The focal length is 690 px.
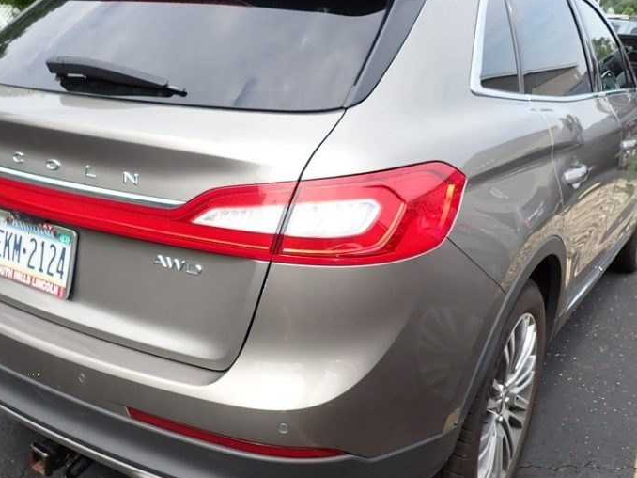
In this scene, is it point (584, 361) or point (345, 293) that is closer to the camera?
point (345, 293)

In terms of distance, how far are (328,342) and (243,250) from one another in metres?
0.27

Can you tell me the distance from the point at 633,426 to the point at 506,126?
169 centimetres

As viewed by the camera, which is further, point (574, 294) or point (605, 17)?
point (605, 17)

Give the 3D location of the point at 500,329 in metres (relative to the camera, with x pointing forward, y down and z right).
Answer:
(1.93, 0.25, 0.50)

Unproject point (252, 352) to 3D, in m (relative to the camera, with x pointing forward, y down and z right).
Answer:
(1.51, 0.25, -0.15)

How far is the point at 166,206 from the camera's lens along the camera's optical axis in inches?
59.8

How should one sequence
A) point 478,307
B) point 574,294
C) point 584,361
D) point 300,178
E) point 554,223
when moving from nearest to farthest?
point 300,178 < point 478,307 < point 554,223 < point 574,294 < point 584,361

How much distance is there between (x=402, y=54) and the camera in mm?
1736

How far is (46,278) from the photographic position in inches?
68.7

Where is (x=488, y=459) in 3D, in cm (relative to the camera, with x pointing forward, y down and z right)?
(224, 71, 55)

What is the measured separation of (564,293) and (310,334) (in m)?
1.52

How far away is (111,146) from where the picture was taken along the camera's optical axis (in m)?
1.58

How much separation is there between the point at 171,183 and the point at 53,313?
20.4 inches

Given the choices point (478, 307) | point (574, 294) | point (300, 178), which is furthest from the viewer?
point (574, 294)

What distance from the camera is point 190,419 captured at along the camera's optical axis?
5.10 feet

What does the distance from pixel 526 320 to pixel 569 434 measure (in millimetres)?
891

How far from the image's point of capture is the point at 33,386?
178 cm

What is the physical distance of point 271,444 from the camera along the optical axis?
153cm

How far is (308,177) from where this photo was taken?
1468mm

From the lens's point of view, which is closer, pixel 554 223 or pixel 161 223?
pixel 161 223

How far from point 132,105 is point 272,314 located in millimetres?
630

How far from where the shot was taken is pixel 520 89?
231cm
